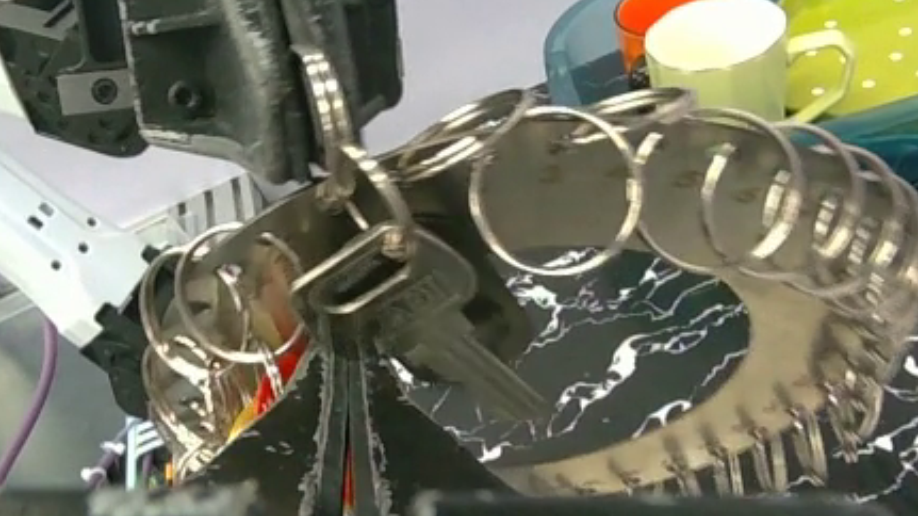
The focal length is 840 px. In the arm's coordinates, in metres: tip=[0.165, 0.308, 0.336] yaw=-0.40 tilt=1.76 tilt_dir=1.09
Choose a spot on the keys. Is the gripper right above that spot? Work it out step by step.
Keys: pixel (444, 329)
Going straight down, the gripper lands at: (345, 350)
Offset right in the picture ≈ 0.020 m
Offset up in the picture ≈ -0.011 m (as if seen from straight overhead; perspective puts the point's pixel above the landing spot)
Picture right, in the arm's axes = (cos(yaw), sin(yaw)) = (cos(-0.40), sin(-0.40)) = (0.921, -0.389)
Picture up, in the arm's axes = (-sin(yaw), cos(yaw)) = (0.389, 0.921)
Move = offset right * picture right + offset up * picture up = 0.020 * (0.921, -0.389) + (-0.011) * (0.389, 0.921) = (0.014, -0.018) m
Goal = tip + move = (0.165, 0.308) + (0.014, -0.018) = (0.179, 0.290) m
Length of the move = sqrt(0.014^2 + (-0.018)^2) = 0.023 m
Lined up (within 0.02 m)? 0.023 >= 0.02, so no
